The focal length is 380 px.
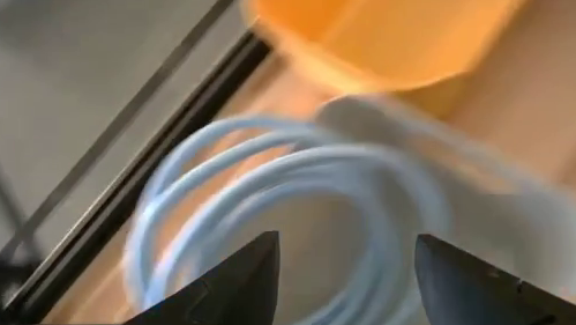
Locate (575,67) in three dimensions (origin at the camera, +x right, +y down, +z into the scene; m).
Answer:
(0.190, -0.063, 0.235)

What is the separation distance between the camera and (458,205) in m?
0.224

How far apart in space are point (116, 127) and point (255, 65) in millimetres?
1460

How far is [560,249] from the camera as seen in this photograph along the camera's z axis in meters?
0.202

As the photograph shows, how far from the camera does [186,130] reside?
321 mm

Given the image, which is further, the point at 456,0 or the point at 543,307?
the point at 456,0

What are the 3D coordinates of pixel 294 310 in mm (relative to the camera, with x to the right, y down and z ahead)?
(4, 93, 231)

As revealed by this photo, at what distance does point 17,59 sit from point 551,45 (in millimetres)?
2420

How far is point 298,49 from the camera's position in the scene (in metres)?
0.221

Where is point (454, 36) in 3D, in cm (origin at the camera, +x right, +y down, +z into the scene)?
(12.3, -9.3, 27.3)

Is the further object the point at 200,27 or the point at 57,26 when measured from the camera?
the point at 57,26

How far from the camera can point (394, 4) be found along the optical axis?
0.301 m

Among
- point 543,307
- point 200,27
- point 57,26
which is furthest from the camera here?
point 57,26

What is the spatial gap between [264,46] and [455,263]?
278 mm

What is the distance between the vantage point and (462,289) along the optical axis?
7.4cm

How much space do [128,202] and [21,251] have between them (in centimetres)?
161.2

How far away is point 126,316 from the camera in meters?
0.291

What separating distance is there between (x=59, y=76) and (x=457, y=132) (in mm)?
2051

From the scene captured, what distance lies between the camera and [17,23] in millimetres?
2148

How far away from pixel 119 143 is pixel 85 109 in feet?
0.975

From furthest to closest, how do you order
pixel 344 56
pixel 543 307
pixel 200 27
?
pixel 200 27, pixel 344 56, pixel 543 307

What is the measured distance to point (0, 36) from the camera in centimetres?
216.5

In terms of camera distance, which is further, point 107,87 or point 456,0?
point 107,87
